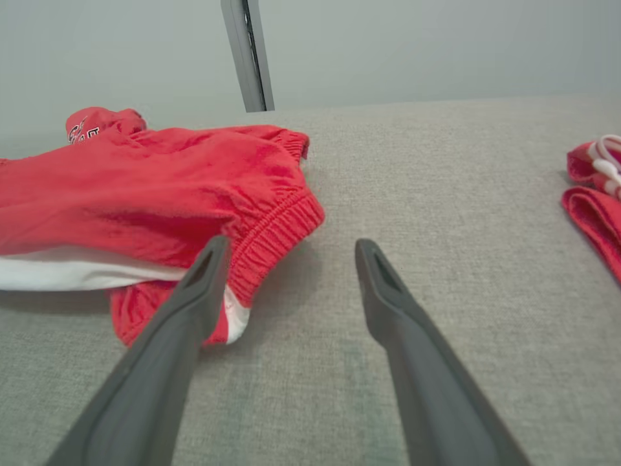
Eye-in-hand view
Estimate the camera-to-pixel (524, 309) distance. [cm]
About 14.6cm.

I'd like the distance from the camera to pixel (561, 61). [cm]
Looks like 53.5cm.

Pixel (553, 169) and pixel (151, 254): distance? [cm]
Roughly 25.9cm in a straight line.

